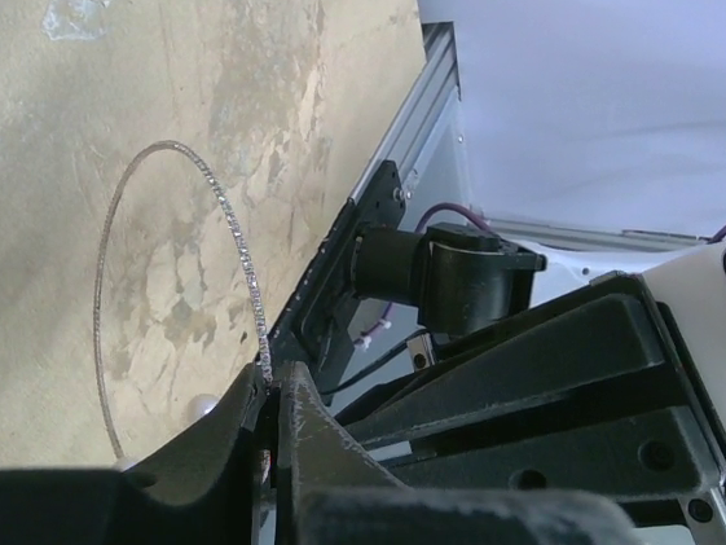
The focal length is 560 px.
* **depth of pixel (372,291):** 481 mm
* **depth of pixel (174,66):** 281 mm
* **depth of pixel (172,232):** 301 mm
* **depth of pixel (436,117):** 629 mm
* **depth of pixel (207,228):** 326 mm
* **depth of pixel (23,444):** 237 mm
